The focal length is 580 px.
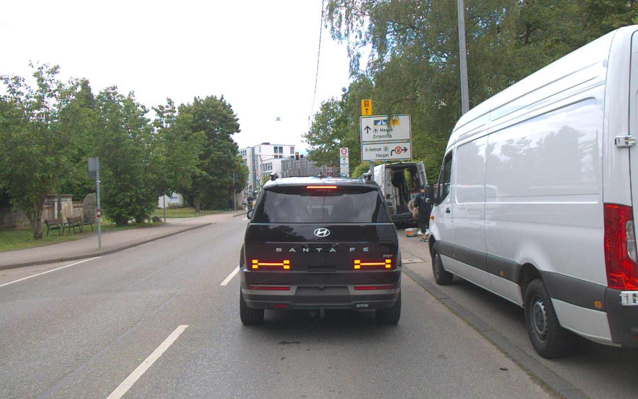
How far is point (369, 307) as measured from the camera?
6.04 metres

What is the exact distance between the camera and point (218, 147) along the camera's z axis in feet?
193

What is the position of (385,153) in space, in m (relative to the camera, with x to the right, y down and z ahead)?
(2.64, -1.76, 22.90)

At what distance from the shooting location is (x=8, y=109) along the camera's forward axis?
21.1m

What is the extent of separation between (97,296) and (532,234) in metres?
6.94

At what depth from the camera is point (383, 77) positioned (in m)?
25.7

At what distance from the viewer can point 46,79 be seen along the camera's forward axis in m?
21.9

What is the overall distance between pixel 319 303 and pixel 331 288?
7.7 inches

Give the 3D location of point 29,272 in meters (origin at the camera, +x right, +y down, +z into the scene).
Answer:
(-7.11, 1.71, 14.20)

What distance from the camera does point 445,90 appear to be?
19.7 m

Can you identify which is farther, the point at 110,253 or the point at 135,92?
the point at 135,92

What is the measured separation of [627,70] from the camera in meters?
3.99

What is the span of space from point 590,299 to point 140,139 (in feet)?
100

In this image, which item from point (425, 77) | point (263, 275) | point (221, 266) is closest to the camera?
point (263, 275)

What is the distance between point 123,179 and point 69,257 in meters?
15.8

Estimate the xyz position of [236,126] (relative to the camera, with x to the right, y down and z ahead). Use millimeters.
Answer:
(-8499, -7177, 59590)

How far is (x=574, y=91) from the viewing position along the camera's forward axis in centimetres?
474

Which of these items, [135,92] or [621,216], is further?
[135,92]

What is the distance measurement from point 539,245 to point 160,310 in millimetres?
5018

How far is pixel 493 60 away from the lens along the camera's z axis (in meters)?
18.3

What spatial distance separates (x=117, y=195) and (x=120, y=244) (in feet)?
38.3

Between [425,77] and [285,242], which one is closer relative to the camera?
[285,242]

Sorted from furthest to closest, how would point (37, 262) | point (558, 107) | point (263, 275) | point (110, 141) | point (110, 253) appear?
point (110, 141)
point (110, 253)
point (37, 262)
point (263, 275)
point (558, 107)
